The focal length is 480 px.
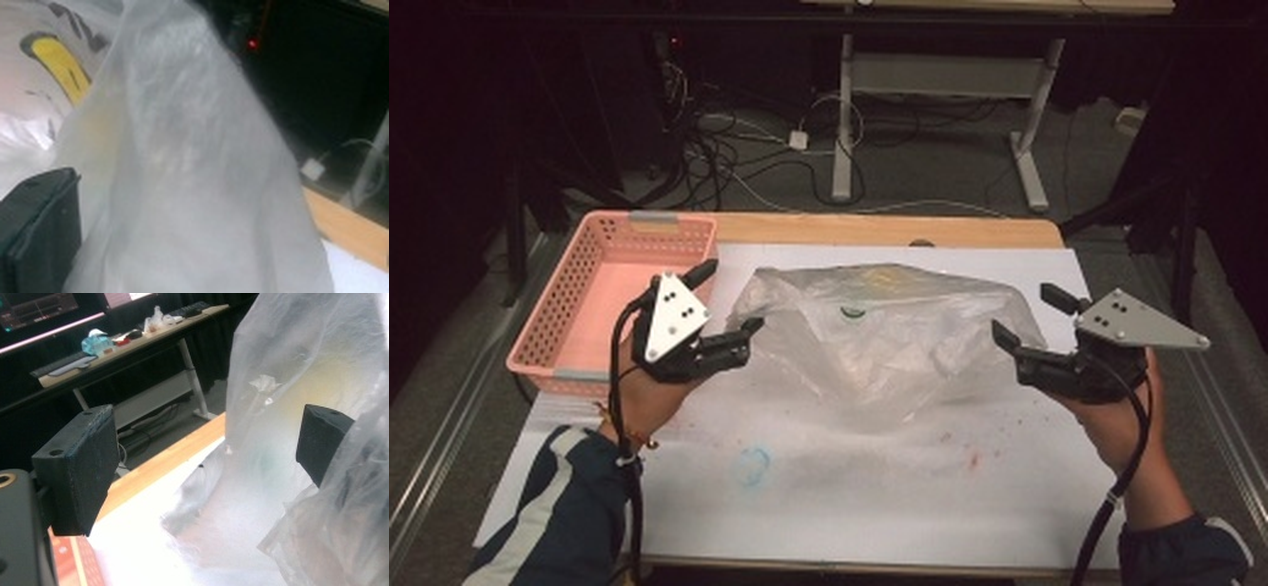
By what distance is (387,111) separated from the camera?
1.617 meters

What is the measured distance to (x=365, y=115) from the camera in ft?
5.552

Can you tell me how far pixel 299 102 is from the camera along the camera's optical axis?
1.992 metres

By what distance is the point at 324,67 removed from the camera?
1865 mm

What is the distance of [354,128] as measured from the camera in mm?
1745

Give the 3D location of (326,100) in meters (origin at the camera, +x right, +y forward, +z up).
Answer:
(0.515, 1.878, 0.178)

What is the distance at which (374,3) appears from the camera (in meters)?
1.158

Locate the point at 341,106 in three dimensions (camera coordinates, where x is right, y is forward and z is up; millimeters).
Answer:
(559, 1823, 148)

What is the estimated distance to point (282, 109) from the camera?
6.789 ft

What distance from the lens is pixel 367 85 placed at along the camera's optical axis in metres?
1.668

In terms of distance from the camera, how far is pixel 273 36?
2.051 m

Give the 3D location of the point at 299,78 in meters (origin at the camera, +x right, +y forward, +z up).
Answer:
(0.431, 1.975, 0.275)
